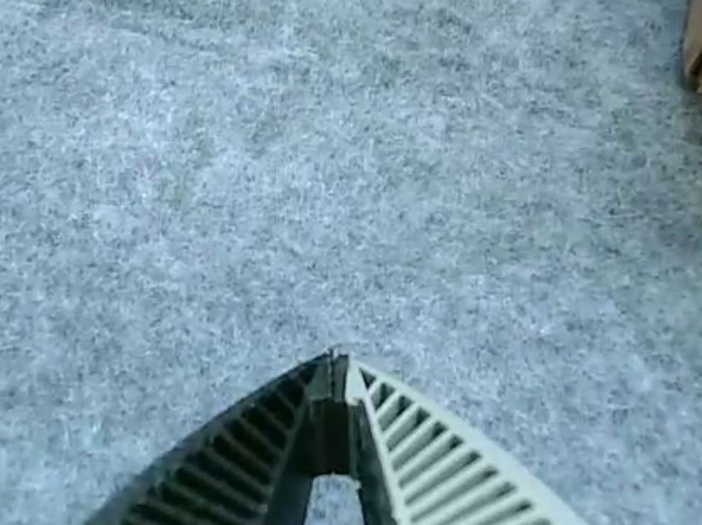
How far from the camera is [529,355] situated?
14.5 cm

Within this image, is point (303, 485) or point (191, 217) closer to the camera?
point (303, 485)

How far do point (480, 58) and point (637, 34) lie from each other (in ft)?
0.115

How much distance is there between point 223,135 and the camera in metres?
0.165

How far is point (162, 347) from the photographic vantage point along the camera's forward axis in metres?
0.150

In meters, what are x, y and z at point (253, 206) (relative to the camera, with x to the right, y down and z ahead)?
(-0.020, -0.012, 0.158)

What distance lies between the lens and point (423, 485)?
3.77 inches

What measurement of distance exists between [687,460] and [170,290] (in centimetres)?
10.4

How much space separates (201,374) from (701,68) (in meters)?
0.119

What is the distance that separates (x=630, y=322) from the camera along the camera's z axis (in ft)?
0.477

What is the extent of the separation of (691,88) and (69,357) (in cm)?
14.0

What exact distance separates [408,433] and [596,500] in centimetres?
4.9

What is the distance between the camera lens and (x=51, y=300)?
0.509ft

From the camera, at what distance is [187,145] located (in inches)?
6.48

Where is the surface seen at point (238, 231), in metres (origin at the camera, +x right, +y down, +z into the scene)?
(-0.023, -0.006, 0.157)

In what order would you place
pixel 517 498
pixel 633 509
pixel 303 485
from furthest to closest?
pixel 633 509 > pixel 303 485 > pixel 517 498

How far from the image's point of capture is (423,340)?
0.483 feet

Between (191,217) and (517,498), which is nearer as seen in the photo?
(517,498)

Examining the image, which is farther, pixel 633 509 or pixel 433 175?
pixel 433 175

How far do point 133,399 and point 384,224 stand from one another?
0.196 feet

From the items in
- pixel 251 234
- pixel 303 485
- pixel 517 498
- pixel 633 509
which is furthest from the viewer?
pixel 251 234

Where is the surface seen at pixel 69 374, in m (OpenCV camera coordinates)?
(-0.055, 0.022, 0.150)

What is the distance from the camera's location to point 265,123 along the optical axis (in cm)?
16.5
